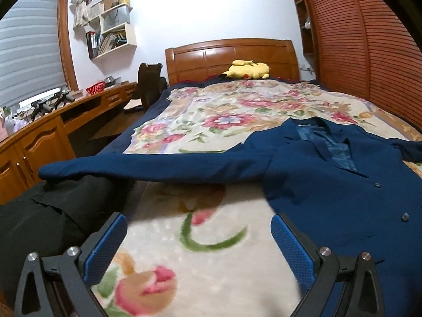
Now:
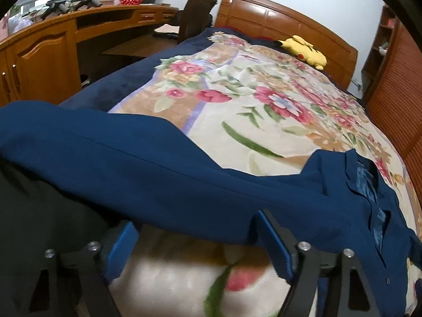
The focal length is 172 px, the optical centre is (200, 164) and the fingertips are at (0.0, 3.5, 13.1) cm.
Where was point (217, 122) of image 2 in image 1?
[175, 150]
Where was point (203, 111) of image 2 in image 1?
[166, 149]
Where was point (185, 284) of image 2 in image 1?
[165, 226]
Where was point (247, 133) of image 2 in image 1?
[196, 148]
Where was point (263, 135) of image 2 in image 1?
[207, 145]
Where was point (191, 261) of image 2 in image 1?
[167, 214]
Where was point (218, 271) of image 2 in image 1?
[184, 216]
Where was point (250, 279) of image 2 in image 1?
[207, 215]
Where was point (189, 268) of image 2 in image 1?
[166, 218]
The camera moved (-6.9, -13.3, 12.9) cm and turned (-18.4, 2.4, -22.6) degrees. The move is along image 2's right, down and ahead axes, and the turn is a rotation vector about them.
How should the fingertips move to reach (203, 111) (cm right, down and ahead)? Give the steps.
In image 1: (166, 149)
Lens distortion: small
Without the rotation = (166, 149) rotated by (18.4, -2.4, 22.6) degrees = (176, 75)
Shift in y = 75 - 111 = -36 px
Pixels from centre = 75 - 164 = -89 px
Depth = (focal length * move down - pixels from centre * move ahead) / shift = (172 * (-13.3) - (-89) * 12.9) / (-36) = (-2287.6 - (-1148.1)) / (-36) = -1139.5 / (-36) = 31.7 cm
Right of the camera: about 0.7 cm
Down from the camera: about -10.0 cm
From the fingertips = (right, down, depth) - fingertips = (0.7, -10.0, 31.7) - (0.0, 3.5, 13.1) = (0.7, -13.5, 18.6) cm
Between the fingers? no
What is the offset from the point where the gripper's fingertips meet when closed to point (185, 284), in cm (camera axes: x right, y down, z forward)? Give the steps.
In image 1: (165, 226)
Lens distortion: too large to triangulate
Depth by eye: about 13.9 cm
Right of the camera: about -1.4 cm
Down from the camera: about 11.7 cm
From the fingertips = (right, down, depth) - fingertips = (-1.4, 11.7, 13.9) - (0.0, 3.5, 13.1) = (-1.4, 8.2, 0.8) cm
Between the fingers? no
